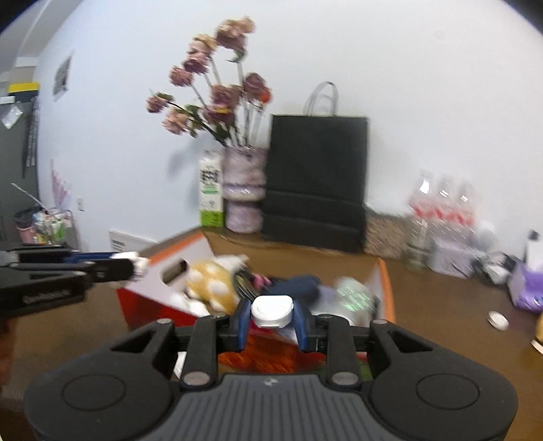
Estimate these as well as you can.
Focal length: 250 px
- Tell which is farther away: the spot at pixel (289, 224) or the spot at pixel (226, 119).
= spot at pixel (289, 224)
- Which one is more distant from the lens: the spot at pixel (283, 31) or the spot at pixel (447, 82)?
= spot at pixel (283, 31)
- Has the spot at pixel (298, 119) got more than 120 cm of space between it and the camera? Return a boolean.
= false
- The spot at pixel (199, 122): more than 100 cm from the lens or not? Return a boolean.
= false
